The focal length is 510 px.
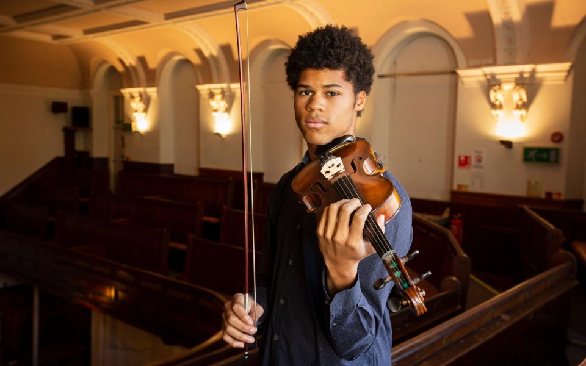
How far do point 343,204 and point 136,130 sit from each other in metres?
11.5

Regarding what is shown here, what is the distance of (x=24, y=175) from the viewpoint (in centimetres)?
1188

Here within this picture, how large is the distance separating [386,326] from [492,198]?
20.1 feet

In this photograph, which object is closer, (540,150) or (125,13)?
(540,150)

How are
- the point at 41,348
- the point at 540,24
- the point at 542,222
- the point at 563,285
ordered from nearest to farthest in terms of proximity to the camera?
the point at 563,285
the point at 542,222
the point at 540,24
the point at 41,348

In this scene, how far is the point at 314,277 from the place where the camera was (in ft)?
3.69

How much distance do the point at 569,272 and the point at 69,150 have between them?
11597 mm

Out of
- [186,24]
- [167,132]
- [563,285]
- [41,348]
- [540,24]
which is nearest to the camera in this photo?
[563,285]

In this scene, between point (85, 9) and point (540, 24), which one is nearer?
point (540, 24)

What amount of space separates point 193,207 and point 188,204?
12 centimetres

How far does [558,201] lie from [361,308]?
6167mm

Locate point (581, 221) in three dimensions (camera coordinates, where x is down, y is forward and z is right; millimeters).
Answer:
(414, 5457, 3077)

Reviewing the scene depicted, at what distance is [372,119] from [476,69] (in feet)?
5.52

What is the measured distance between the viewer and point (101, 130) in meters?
12.8

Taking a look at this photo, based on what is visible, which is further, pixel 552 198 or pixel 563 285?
pixel 552 198

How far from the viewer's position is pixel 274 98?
9539mm

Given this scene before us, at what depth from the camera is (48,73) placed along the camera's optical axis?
12.0 meters

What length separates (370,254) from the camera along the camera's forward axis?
3.26 ft

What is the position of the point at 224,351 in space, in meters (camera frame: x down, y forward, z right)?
(0.70, 2.11, -0.28)

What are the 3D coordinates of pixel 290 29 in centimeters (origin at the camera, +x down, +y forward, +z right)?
(-245, 816, -4)

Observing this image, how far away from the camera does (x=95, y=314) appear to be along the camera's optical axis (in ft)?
21.1

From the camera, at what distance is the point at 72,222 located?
6137 mm

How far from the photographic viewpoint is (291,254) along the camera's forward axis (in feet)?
3.86
